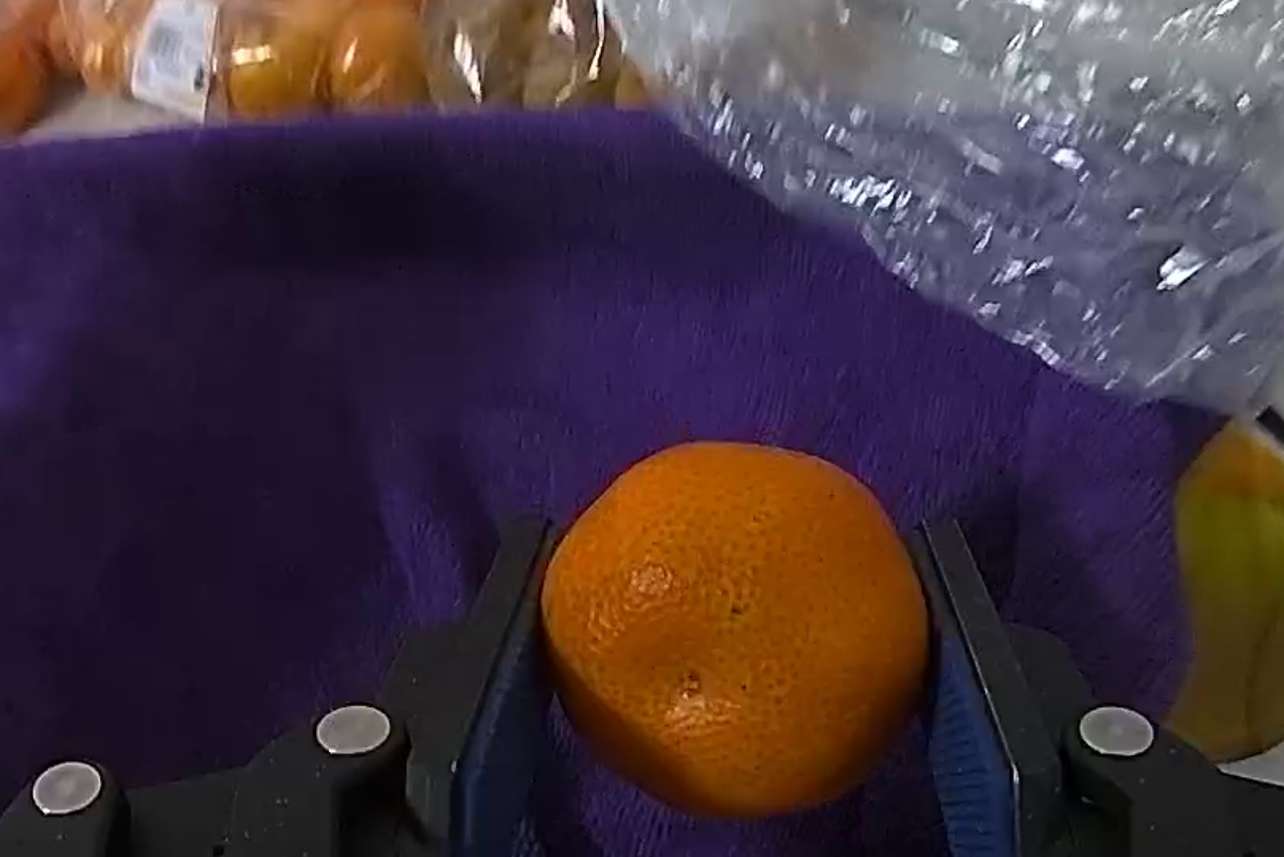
Prompt: Estimate how far from the lens the larger orange located at <728, 608> is.
A) 0.203 metres
B) 0.092 metres
Response: B

Prompt: Tell me the distance from the viewpoint to the purple towel located at <242, 415>.
A) 0.364 metres
B) 0.198 metres
Response: B

Prompt: How wide must the gripper open to fit around the larger orange located at <728, 608>?
A) 0.057 metres
B) 0.124 metres
C) 0.084 metres
D) 0.039 metres
Response: D

